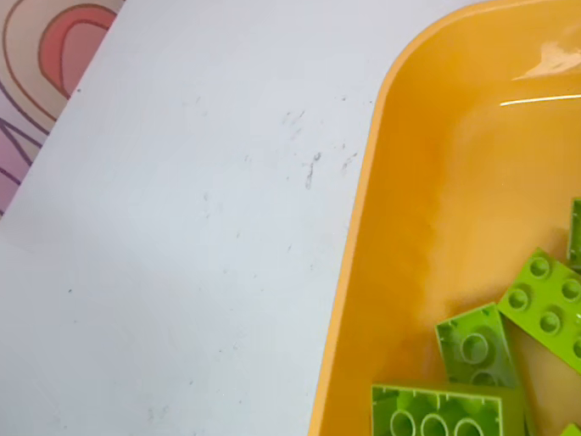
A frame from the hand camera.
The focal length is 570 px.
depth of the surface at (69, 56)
~623 mm

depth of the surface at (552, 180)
~268 mm

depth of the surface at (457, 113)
~294 mm

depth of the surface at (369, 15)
~386 mm

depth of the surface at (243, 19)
~465 mm

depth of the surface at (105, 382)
~408 mm

